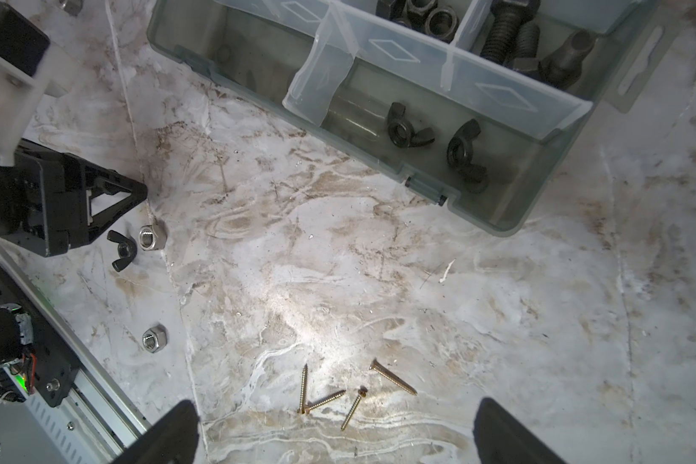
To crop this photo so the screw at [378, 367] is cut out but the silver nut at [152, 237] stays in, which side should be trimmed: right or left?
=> right
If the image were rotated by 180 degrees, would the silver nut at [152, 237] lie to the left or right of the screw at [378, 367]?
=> right
